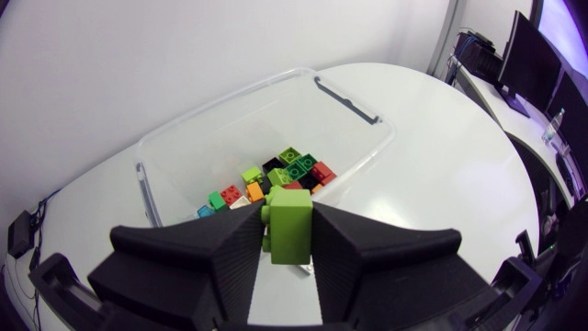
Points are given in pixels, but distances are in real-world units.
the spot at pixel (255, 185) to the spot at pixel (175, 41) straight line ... 352 millimeters
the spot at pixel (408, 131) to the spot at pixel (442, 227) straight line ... 262 millimeters
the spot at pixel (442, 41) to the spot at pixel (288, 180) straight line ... 844 millimeters
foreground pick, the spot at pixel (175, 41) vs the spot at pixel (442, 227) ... the spot at pixel (442, 227)
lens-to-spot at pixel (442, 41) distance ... 588 millimeters
